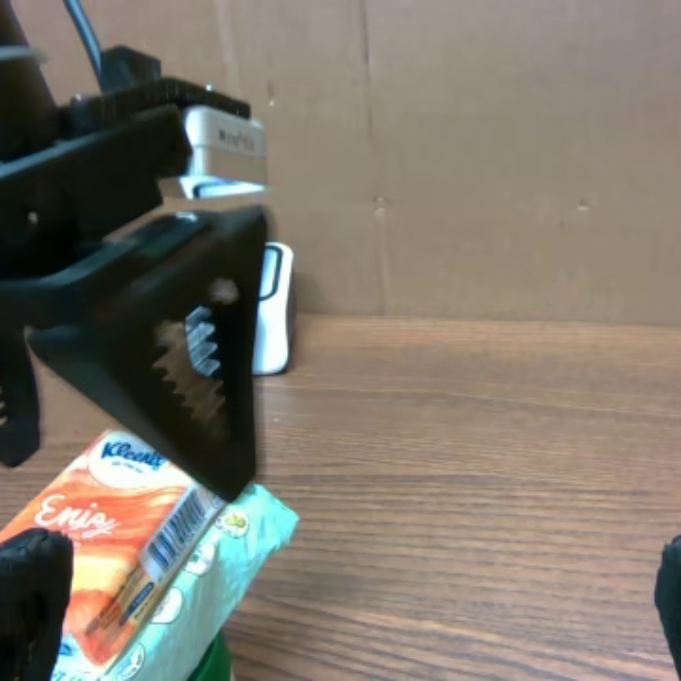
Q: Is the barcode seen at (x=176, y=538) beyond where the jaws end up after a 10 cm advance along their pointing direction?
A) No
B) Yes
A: A
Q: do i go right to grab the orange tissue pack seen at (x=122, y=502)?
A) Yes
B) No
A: B
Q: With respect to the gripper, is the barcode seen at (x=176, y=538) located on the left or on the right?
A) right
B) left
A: B
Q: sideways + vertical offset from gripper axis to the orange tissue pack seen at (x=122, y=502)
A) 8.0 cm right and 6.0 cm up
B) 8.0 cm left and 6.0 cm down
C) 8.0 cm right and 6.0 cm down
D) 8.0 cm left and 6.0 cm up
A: B
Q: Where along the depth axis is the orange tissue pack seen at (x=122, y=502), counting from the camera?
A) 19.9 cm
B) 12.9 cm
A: A
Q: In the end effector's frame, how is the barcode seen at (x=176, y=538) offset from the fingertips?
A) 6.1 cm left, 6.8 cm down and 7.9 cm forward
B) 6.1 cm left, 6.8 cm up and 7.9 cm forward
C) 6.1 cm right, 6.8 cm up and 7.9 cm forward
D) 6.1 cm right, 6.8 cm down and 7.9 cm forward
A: A
